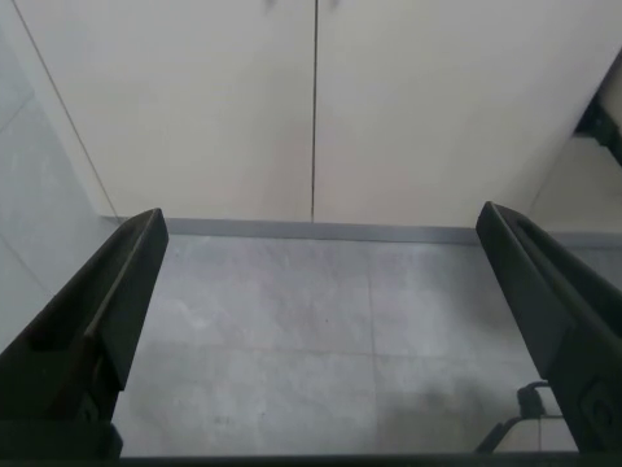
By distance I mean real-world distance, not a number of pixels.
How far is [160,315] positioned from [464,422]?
619 mm

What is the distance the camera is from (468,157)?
29.28 inches

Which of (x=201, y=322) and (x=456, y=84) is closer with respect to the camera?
(x=456, y=84)

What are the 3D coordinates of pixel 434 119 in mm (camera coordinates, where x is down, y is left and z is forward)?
(-184, -201, 688)

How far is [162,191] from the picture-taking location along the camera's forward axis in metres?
0.820

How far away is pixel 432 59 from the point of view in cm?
61.0

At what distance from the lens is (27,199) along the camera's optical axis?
0.647 m

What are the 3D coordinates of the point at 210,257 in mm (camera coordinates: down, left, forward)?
(55, 231, 961)

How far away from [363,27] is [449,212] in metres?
0.416

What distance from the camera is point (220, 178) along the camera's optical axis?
0.794 meters

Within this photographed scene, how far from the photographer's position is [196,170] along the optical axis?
0.778 meters

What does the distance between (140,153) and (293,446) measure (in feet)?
1.903

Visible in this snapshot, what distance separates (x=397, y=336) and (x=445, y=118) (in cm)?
42.7

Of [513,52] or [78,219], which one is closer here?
[513,52]

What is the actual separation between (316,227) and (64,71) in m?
0.578

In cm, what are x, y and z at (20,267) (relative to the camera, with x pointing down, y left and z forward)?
(5.3, 45.3, 62.9)

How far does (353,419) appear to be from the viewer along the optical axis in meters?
0.738

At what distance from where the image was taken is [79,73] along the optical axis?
631mm

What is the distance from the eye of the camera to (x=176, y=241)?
0.975 metres

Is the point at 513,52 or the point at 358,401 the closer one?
the point at 513,52

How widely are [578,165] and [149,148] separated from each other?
76.4 cm
